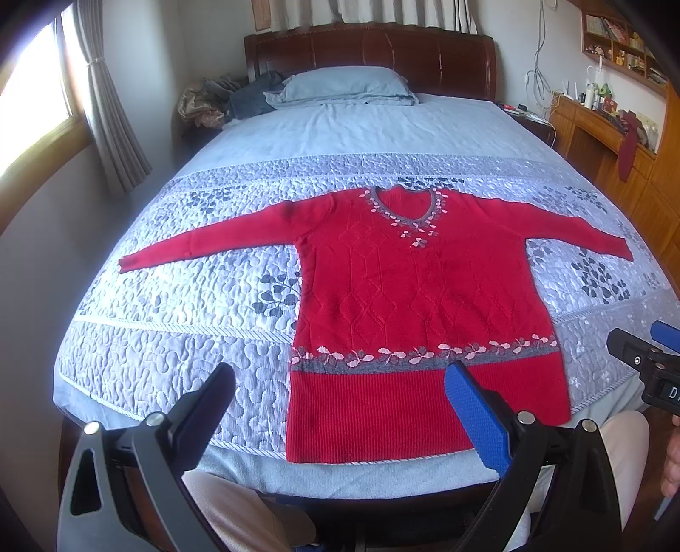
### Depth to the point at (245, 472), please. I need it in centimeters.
The range from the camera to the point at (245, 472) is 25.0 cm.

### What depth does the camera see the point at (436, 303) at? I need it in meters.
From where the picture was taken, the point at (436, 303) is about 0.363 m away.

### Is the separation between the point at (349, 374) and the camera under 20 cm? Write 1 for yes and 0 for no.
0

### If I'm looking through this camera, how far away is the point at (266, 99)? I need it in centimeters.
From the viewpoint of this photo, the point at (266, 99) is 114.2 cm away.

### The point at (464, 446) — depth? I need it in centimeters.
The depth of the point at (464, 446) is 24.5 cm.

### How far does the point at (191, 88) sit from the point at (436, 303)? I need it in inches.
The point at (436, 303) and the point at (191, 88) sit about 82.5 in from each other.

